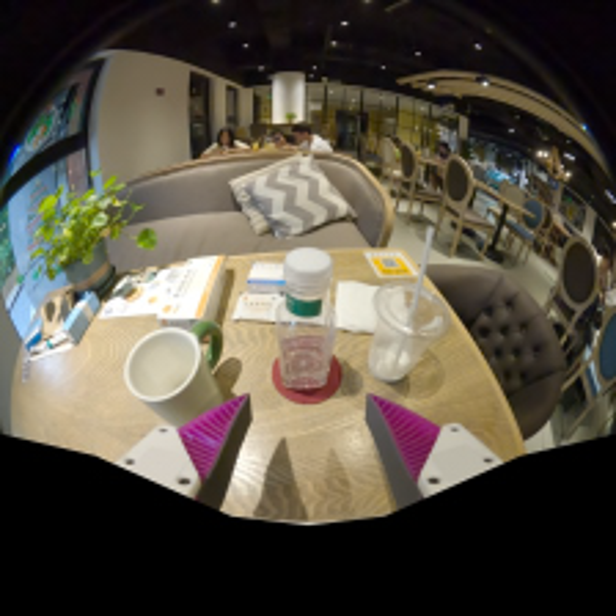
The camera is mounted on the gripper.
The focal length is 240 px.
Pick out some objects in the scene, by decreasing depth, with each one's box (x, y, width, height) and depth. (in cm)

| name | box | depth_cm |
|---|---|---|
| wooden chair | [380, 138, 22, 49] | 294.2 |
| wooden chair | [396, 143, 47, 80] | 213.7 |
| wooden chair | [434, 154, 61, 104] | 166.7 |
| gray sofa | [107, 151, 286, 121] | 119.2 |
| chevron pillow | [228, 160, 61, 76] | 105.4 |
| chevron pillow | [245, 157, 113, 79] | 101.5 |
| yellow and white card | [366, 250, 52, 28] | 50.4 |
| white paper napkin | [336, 280, 44, 53] | 40.3 |
| red round coaster | [272, 355, 69, 49] | 27.3 |
| clear plastic cup | [368, 283, 83, 99] | 23.3 |
| white mug | [124, 322, 99, 104] | 22.6 |
| clear plastic bottle | [275, 248, 61, 142] | 20.9 |

